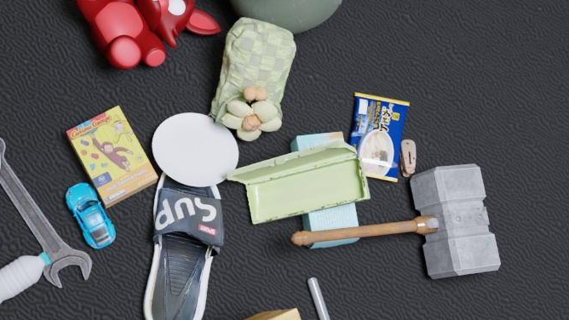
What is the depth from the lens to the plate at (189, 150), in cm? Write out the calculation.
Opposite edges: (152, 150), (239, 150)
Actual span across the view ~ 13.4 cm
Apparent span = 239 - 152 = 87 px
Focal length ~ 780 px
Distance = focal length * actual span / apparent span = 780 * 13.4 / 87 = 120.1 cm
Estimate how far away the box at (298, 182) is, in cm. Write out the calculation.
Opposite edges: (247, 197), (361, 167)
Actual span across the view ~ 17.3 cm
Apparent span = sqrt((361 - 247)**2 + (197 - 167)**2) = 118 px
Distance = focal length * actual span / apparent span = 780 * 17.3 / 118 = 114.4 cm
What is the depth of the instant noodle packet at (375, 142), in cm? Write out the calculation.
Opposite edges: (382, 96), (370, 177)
Actual span across the view ~ 13.1 cm
Apparent span = sqrt((382 - 370)**2 + (177 - 96)**2) = 82 px
Distance = focal length * actual span / apparent span = 780 * 13.1 / 82 = 124.6 cm
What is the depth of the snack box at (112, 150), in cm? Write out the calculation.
Opposite edges: (93, 117), (134, 194)
Actual span across the view ~ 13.3 cm
Apparent span = sqrt((134 - 93)**2 + (194 - 117)**2) = 87 px
Distance = focal length * actual span / apparent span = 780 * 13.3 / 87 = 119.2 cm
